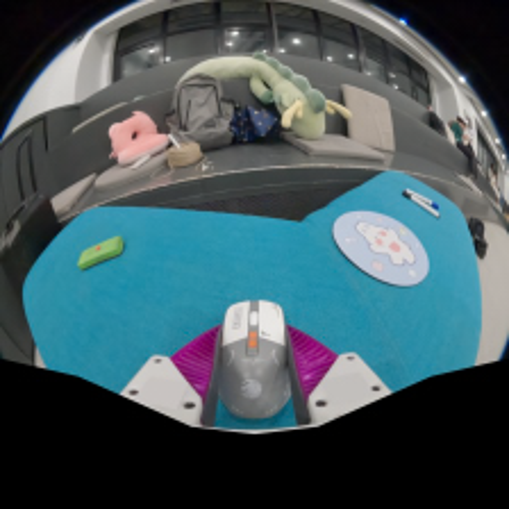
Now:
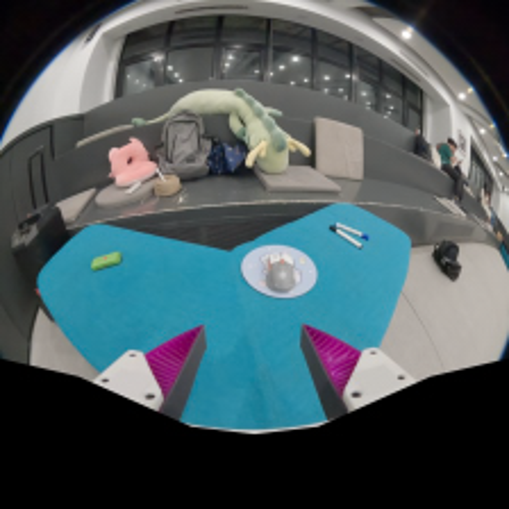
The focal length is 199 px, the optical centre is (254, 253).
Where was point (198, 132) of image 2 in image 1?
[217, 96]
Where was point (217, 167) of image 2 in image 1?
[242, 133]
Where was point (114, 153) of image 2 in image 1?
[115, 128]
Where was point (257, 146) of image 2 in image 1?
[293, 105]
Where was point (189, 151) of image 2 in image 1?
[208, 115]
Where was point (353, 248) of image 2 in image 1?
[432, 218]
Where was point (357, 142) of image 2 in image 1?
[386, 112]
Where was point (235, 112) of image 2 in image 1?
[257, 75]
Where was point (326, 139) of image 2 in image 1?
[356, 107]
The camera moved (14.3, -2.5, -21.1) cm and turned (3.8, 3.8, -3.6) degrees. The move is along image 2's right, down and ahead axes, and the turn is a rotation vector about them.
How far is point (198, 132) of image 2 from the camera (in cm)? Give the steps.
Match in image 1: (217, 96)
Lens distortion: too large to triangulate
Depth by eye ≈ 98.5 cm
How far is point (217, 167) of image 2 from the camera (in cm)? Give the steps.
Match in image 1: (242, 133)
Lens distortion: too large to triangulate
Depth by eye ≈ 113.3 cm
